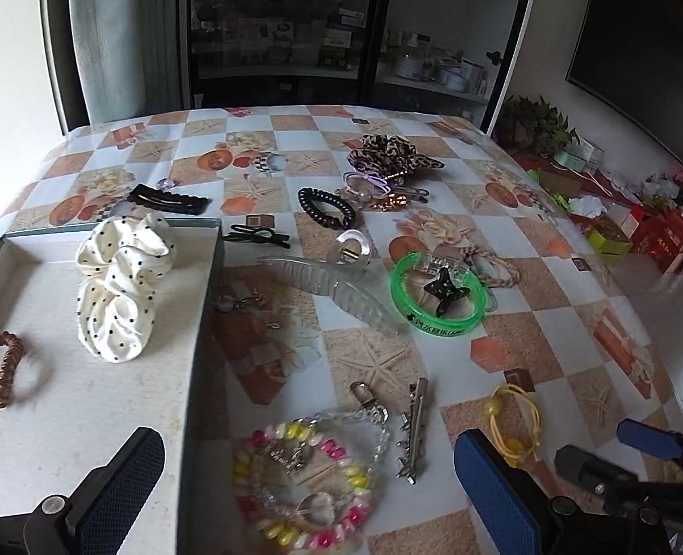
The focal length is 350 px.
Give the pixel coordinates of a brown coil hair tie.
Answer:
(1, 368)

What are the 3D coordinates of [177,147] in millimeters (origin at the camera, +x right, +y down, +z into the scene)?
(-202, -174, 393)

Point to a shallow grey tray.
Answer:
(203, 339)

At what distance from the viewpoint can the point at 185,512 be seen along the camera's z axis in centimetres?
12.3

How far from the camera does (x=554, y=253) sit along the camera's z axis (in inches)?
13.60

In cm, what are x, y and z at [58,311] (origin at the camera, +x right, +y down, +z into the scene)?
(-20.2, 1.6, 19.1)

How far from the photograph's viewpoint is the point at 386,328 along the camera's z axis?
9.21 inches

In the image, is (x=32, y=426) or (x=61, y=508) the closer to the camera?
(x=61, y=508)

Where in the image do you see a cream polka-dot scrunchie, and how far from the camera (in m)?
[124,288], 0.171 m

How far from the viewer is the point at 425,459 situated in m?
0.178

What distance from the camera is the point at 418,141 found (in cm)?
48.7

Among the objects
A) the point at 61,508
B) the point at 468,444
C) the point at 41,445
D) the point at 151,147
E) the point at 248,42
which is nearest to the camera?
the point at 61,508

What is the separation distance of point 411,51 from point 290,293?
3.147 feet

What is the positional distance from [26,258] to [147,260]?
0.169 m

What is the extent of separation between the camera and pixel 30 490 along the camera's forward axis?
10.8 cm

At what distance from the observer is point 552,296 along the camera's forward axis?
0.978 ft

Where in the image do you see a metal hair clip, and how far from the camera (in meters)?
[413, 430], 0.182 meters

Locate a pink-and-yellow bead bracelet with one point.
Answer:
(305, 487)

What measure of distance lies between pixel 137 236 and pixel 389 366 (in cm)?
17.8

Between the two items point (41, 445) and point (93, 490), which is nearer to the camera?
point (93, 490)

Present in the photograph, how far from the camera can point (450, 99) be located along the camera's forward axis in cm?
99.5

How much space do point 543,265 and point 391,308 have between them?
19.9 cm
